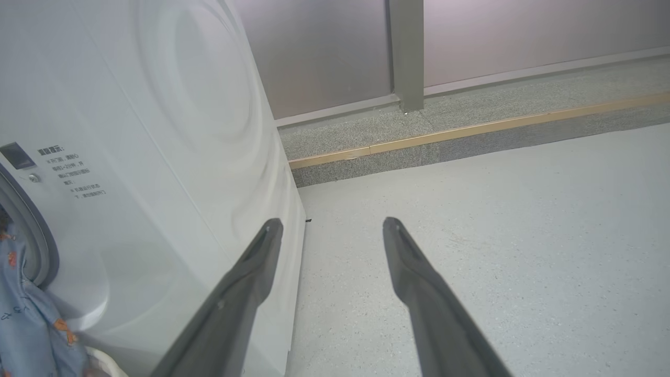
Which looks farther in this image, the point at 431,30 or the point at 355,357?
the point at 431,30

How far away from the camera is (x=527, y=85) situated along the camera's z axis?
1.040 m

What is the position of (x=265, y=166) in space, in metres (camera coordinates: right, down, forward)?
(-0.137, -0.041, 0.528)

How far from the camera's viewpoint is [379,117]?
1.076 m

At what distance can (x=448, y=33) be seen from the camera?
1.002 m

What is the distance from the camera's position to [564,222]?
60.1 centimetres

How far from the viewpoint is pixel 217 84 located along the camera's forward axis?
1.224ft

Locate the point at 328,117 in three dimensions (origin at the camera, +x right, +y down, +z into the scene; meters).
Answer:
(-0.016, -0.297, 1.110)

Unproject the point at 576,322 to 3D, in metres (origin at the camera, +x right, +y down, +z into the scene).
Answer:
(0.421, 0.235, 0.425)

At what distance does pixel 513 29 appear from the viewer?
994 mm

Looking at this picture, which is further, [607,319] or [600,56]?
[600,56]

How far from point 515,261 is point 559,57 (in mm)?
1035

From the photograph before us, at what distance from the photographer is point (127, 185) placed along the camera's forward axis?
0.205 meters

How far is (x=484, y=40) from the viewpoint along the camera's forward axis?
101.9 centimetres

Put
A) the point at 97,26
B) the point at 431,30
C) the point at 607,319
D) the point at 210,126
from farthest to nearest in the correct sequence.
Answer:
the point at 431,30 → the point at 607,319 → the point at 210,126 → the point at 97,26

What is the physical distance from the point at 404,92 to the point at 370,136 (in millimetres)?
246

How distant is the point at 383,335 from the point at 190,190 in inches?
16.66

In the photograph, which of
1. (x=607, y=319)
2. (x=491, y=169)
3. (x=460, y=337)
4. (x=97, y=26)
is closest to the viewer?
(x=460, y=337)

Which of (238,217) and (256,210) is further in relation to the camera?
(256,210)

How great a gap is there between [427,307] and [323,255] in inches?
24.49

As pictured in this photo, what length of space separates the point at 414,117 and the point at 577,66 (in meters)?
0.715

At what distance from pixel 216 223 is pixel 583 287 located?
657mm

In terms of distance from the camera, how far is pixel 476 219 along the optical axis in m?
0.672
